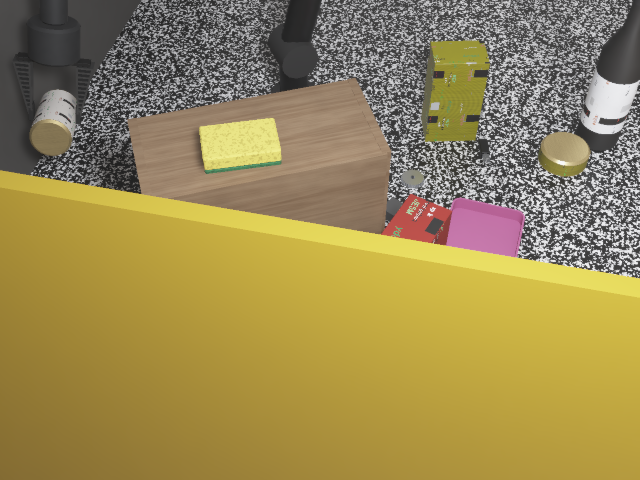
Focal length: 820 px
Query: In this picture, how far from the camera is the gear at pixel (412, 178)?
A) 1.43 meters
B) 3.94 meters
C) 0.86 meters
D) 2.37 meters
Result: A)
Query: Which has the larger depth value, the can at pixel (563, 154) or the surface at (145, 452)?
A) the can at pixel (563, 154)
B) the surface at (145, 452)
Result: A)
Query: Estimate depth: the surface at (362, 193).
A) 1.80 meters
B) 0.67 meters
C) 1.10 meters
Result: C)
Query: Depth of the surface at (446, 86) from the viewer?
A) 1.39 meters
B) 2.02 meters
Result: A)
